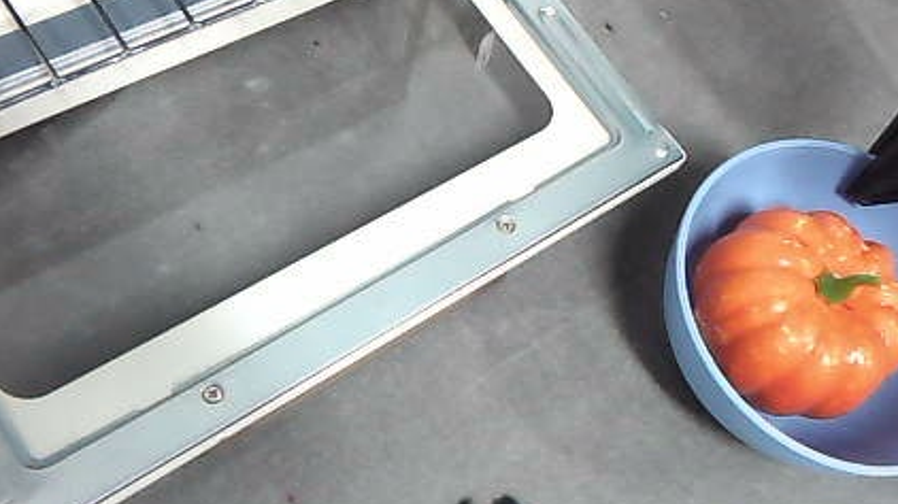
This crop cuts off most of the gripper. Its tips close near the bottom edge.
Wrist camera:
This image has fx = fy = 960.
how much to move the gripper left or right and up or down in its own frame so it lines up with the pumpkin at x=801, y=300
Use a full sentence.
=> The alignment correction needed for the pumpkin at x=801, y=300 in the end effector's frame is 11.6 cm right and 5.5 cm down.
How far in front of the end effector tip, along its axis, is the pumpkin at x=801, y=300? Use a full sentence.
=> For the fingertips to be even with the pumpkin at x=801, y=300, the arm must advance 22.1 cm.
